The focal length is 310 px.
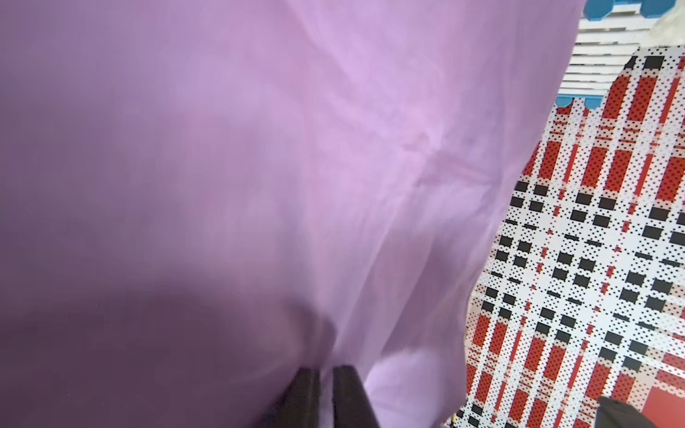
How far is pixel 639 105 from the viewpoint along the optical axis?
0.557 m

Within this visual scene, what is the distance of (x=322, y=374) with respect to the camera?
0.334 feet

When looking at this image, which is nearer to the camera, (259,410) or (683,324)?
(259,410)

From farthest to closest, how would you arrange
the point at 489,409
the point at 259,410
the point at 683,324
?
1. the point at 489,409
2. the point at 683,324
3. the point at 259,410

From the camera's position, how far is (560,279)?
0.635 metres

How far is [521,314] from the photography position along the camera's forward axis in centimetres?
67.4

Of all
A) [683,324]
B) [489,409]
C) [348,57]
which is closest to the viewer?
[348,57]

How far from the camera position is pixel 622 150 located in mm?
573

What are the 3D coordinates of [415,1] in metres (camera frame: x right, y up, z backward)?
(0.015, 0.042, -0.066)

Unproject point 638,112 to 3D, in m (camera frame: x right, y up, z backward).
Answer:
(0.497, 0.161, -0.559)

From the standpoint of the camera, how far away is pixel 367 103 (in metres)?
0.067

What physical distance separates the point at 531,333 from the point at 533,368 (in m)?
0.069

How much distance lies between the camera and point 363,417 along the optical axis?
0.238 feet

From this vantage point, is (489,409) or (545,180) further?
(489,409)

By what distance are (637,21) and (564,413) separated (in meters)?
0.656

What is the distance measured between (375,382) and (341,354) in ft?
0.144

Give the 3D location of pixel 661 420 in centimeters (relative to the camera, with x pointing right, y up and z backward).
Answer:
(54.8, -33.5, -57.9)

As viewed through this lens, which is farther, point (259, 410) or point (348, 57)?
point (259, 410)

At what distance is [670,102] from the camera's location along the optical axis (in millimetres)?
538

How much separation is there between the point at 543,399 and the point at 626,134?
0.499 m

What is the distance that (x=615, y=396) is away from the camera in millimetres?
608

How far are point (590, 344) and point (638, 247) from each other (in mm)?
187

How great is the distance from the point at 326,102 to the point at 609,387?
31.70 inches
